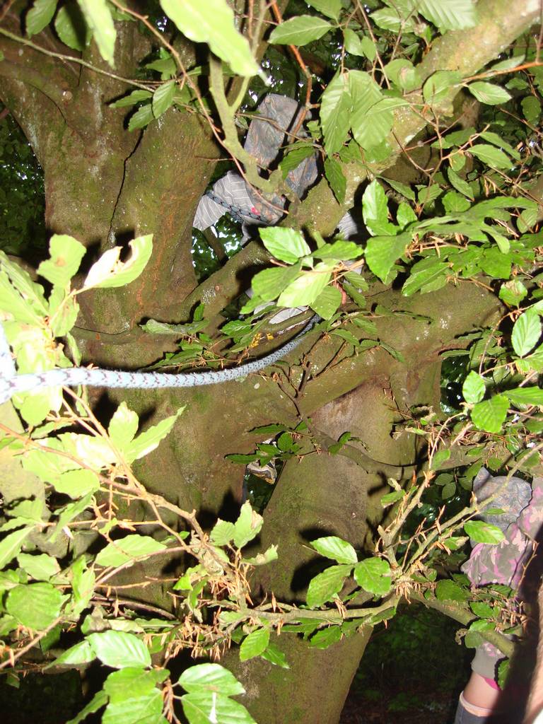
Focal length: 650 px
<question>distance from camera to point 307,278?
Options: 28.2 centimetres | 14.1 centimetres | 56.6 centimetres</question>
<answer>56.6 centimetres</answer>
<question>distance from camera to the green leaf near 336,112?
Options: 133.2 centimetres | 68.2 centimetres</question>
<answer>68.2 centimetres</answer>
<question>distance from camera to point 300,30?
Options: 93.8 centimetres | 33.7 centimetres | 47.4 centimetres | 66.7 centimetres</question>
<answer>66.7 centimetres</answer>
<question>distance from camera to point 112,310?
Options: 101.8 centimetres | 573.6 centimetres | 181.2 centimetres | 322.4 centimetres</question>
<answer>101.8 centimetres</answer>
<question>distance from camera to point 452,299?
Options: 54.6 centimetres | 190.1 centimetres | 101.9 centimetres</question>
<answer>101.9 centimetres</answer>
